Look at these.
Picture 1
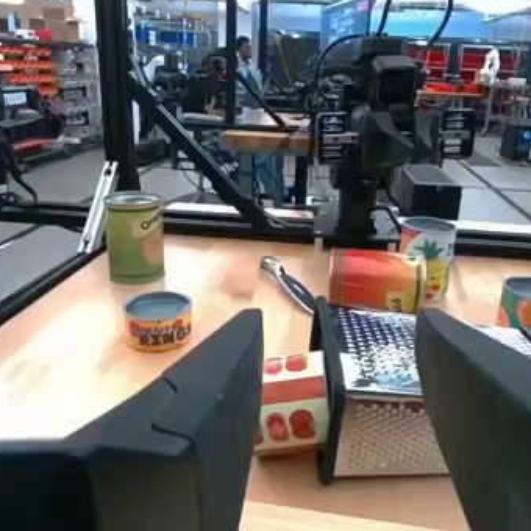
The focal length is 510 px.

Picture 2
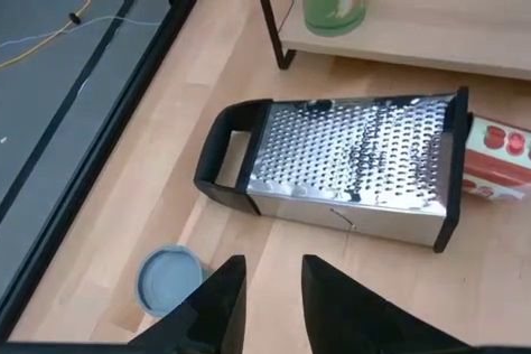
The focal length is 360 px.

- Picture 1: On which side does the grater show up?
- right
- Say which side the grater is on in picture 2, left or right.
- right
